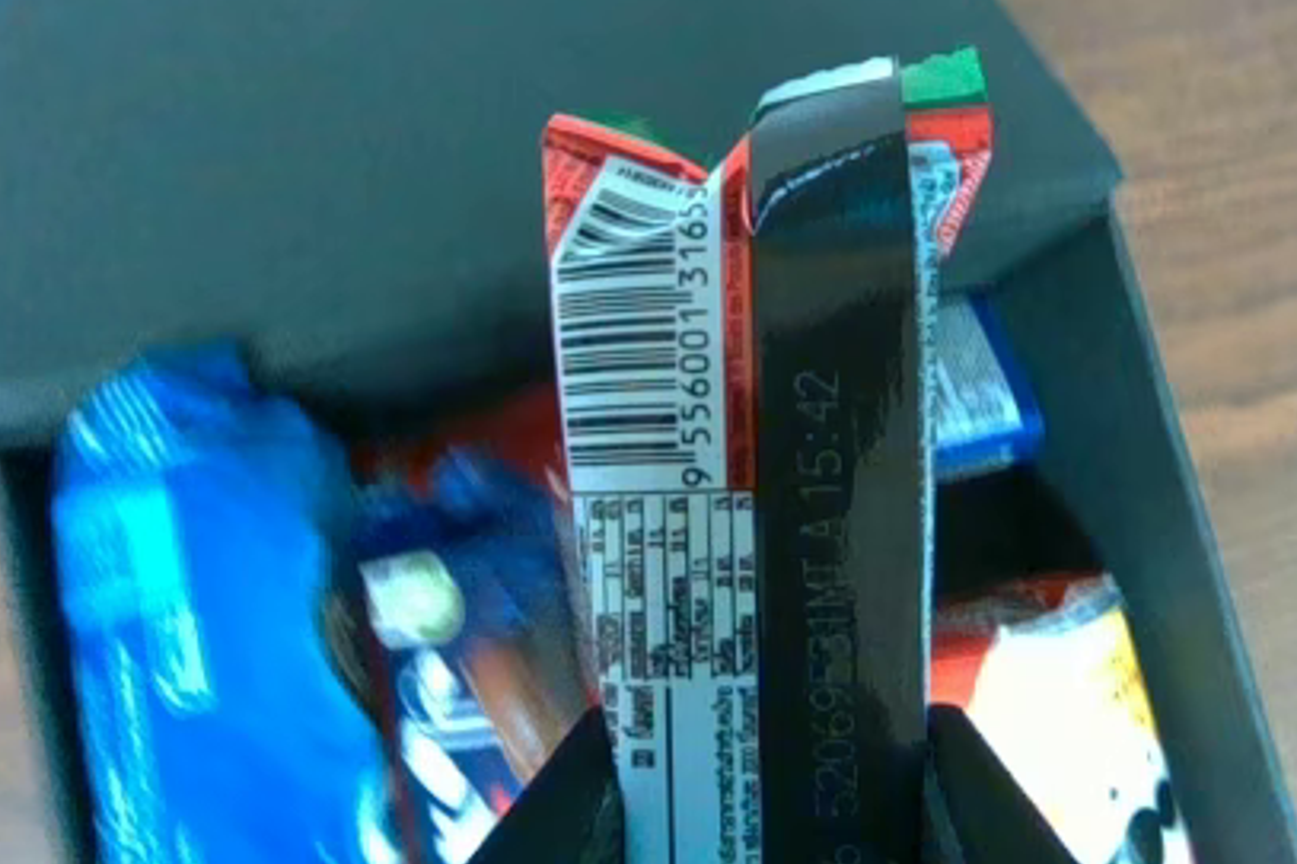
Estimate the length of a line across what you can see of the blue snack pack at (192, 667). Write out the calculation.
Real span ≈ 3.4 cm
Edges: (77, 681), (327, 651)
Apparent span = √((327 − 77)² + (681 − 651)²) = 252 px
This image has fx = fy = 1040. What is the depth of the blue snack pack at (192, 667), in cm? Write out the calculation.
Depth = focal length × real span ÷ apparent span = 1040 × 3.4 ÷ 252 = 14.0 cm
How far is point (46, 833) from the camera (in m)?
0.210
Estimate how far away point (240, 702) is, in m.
0.148
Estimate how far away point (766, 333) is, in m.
0.076
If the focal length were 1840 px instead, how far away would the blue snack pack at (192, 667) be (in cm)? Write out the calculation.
Depth = focal length × real span ÷ apparent span = 1840 × 3.4 ÷ 252 = 24.8 cm
